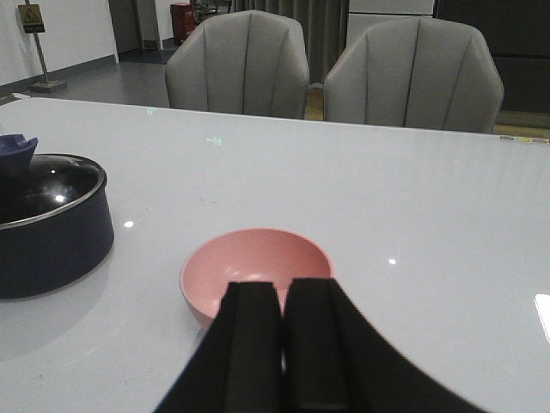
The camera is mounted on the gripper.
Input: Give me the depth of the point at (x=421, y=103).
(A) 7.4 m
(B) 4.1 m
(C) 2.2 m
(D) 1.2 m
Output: (D)
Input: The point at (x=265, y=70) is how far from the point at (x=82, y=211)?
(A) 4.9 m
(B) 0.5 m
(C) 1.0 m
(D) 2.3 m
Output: (C)
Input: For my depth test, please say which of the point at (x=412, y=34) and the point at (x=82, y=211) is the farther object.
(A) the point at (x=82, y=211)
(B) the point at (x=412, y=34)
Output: (B)
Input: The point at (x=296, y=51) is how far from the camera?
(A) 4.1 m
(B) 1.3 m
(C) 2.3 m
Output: (B)
